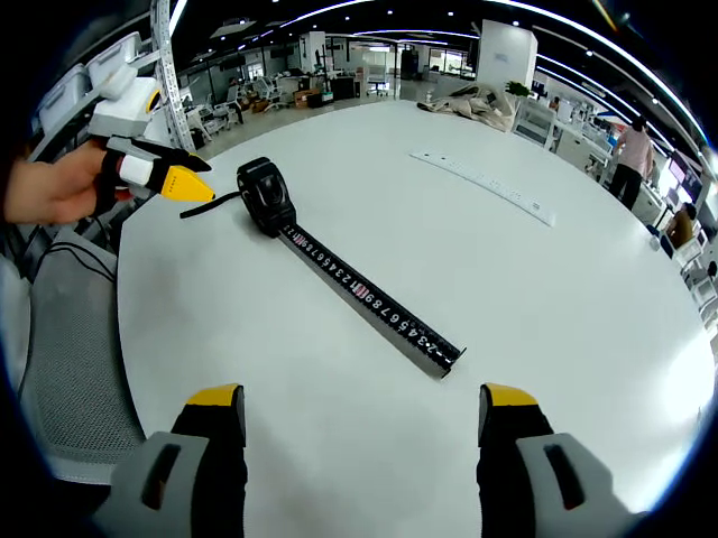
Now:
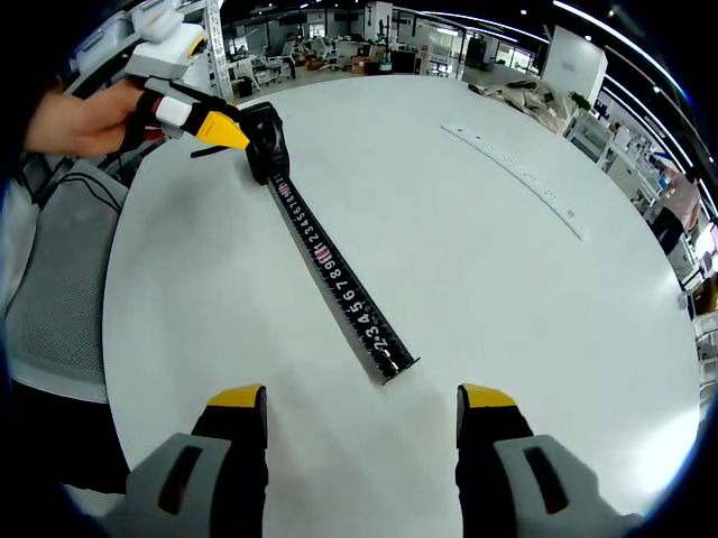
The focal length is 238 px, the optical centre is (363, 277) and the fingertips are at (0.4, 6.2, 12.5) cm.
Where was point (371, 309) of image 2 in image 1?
[416, 324]
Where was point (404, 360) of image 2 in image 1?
[453, 354]
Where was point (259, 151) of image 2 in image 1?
[268, 206]
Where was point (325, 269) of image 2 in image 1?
[367, 302]
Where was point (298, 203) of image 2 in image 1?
[320, 250]
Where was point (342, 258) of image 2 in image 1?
[379, 289]
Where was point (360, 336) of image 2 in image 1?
[416, 346]
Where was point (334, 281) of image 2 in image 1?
[379, 310]
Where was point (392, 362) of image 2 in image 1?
[445, 359]
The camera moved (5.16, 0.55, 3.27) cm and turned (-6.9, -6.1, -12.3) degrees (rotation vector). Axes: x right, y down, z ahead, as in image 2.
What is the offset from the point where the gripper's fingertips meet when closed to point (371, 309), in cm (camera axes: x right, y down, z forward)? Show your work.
Match in image 1: (416, 324)
Lens distortion: small
With the camera's turn undone = (416, 324) rotated by (6.9, 6.1, 12.3) degrees = (433, 309)
Shift in x = 433 - 371 = 62 px
Pixels from centre = 433 - 363 = 70 px
Depth = (focal length * move right - pixels from centre * move ahead) / shift = (238 * 5.16 - 70 * 3.27) / 62 = (1228.08 - 228.9) / 62 = 999.18 / 62 = 16.1 cm
Right of the camera = (x - centre x) * depth / focal length = (371 - 363) * 16.1 / 238 = 0.5 cm
Down from the camera = (y - centre y) * depth / focal length = (309 - 277) * 16.1 / 238 = 2.2 cm
From the fingertips = (right, down, depth) - fingertips = (0.5, 2.2, 16.1) - (0.4, 6.2, 12.5) = (0.1, -4.0, 3.6) cm
Would the fingertips close on that exact spot? no
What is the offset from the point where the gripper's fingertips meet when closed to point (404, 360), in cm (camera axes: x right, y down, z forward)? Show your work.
Match in image 1: (453, 354)
Lens distortion: too large to triangulate
Depth: about 13.5 cm
Right of the camera: about 2.5 cm
Down from the camera: about 5.0 cm
From the fingertips = (right, down, depth) - fingertips = (2.5, 5.0, 13.5) - (0.4, 6.2, 12.5) = (2.1, -1.2, 1.0) cm
Would the fingertips close on that exact spot? maybe
